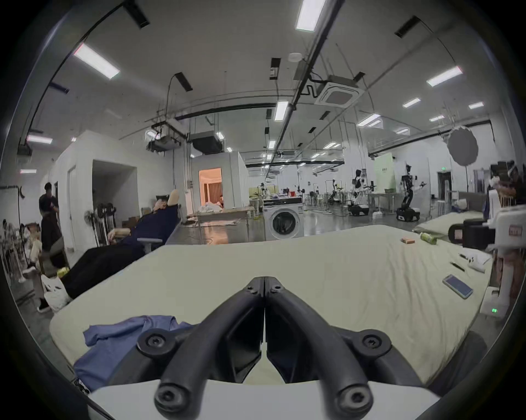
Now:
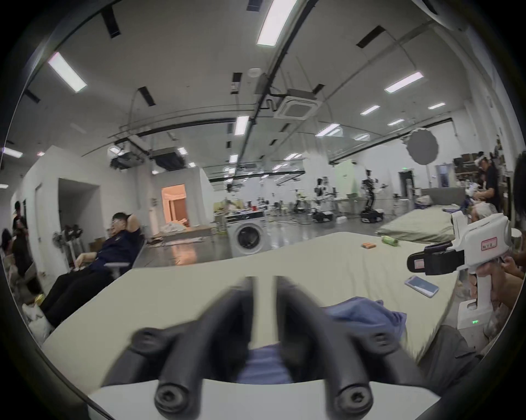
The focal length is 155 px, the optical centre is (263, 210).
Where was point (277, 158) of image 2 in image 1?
[316, 147]
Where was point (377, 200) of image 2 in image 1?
[414, 198]
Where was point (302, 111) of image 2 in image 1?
[344, 99]
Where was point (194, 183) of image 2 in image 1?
[231, 168]
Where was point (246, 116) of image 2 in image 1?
[285, 102]
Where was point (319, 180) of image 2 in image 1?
[358, 171]
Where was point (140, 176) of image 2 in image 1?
[177, 159]
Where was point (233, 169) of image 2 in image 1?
[270, 155]
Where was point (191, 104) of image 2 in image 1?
[228, 90]
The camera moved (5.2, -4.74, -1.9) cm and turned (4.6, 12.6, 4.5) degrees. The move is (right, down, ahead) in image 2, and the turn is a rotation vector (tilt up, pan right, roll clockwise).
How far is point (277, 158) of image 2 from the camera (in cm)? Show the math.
Match in image 1: (316, 147)
Lens distortion: too large to triangulate
Estimated depth ≈ 954.7 cm
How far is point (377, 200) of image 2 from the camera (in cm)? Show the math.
Match in image 1: (414, 198)
Lens distortion: too large to triangulate
Estimated depth ≈ 435.9 cm
